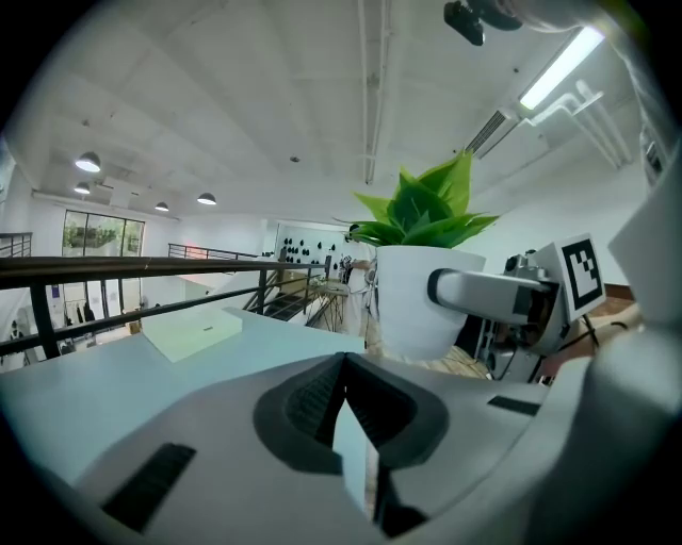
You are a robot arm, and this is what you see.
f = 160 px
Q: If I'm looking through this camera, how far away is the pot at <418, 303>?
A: About 0.12 meters.
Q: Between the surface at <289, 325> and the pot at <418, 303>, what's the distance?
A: About 0.77 meters.
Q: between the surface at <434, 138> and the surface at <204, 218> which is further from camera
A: The surface at <204, 218>.
